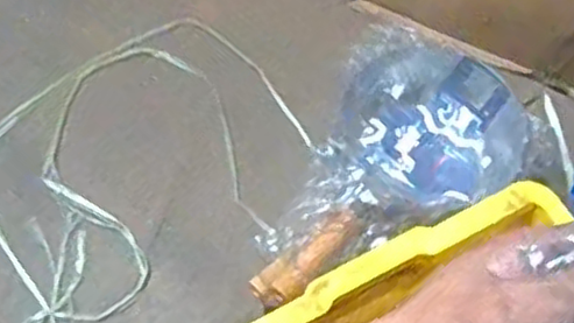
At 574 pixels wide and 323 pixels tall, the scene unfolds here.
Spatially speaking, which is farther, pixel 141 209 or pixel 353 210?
pixel 141 209

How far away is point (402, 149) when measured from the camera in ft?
3.47

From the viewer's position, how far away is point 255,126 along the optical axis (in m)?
1.11

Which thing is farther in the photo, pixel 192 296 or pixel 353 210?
pixel 192 296

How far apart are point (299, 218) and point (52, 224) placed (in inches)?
13.85

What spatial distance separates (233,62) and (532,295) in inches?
33.52

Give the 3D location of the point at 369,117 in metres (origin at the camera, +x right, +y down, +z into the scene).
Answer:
(0.107, -0.058, 1.053)

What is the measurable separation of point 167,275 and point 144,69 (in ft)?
1.05

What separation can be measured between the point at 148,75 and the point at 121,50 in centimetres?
6.2

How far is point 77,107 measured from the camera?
1.09 metres

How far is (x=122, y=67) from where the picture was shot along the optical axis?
44.69 inches

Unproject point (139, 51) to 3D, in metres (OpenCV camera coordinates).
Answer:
(-0.222, -0.163, 1.156)

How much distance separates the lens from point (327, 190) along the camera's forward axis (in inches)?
34.95

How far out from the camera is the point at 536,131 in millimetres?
1009

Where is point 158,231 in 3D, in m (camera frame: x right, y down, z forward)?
(-0.172, 0.094, 1.031)

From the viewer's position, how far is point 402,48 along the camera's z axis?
1.01 meters

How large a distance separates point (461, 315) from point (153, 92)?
0.84 m

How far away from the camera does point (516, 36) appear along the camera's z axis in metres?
1.12

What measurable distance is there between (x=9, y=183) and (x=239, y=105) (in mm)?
337

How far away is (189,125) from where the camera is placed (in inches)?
42.98
